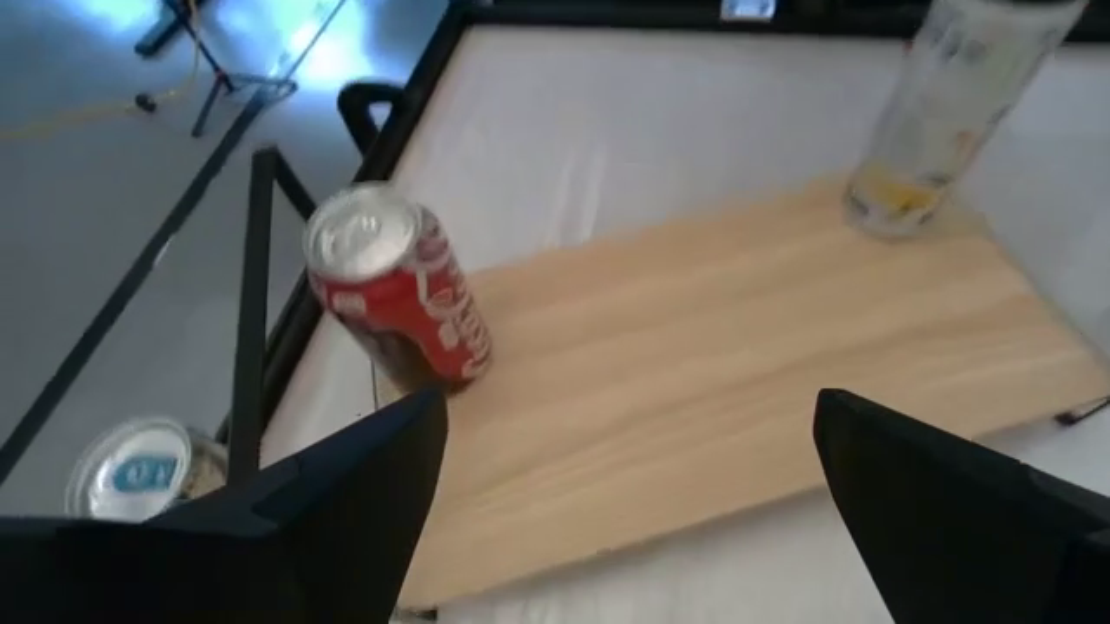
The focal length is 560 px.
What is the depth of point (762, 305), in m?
0.345
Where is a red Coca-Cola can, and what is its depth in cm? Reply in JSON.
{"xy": [387, 278], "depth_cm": 23.9}
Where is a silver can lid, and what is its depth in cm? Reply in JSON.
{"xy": [132, 467], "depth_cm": 23.6}
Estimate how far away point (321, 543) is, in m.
0.066
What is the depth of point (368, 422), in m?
0.089
